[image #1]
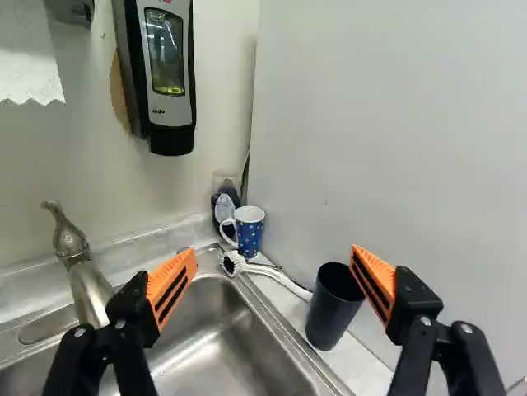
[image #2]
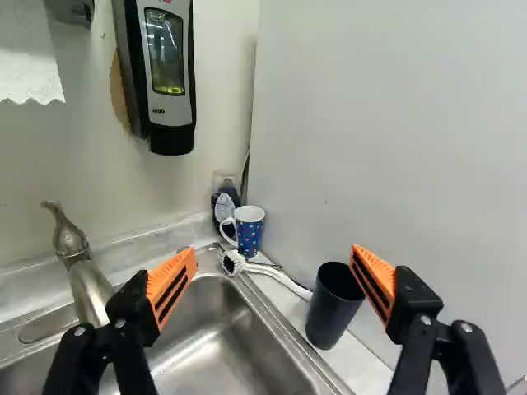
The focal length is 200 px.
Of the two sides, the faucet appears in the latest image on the left.
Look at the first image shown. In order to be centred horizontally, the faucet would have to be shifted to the right.
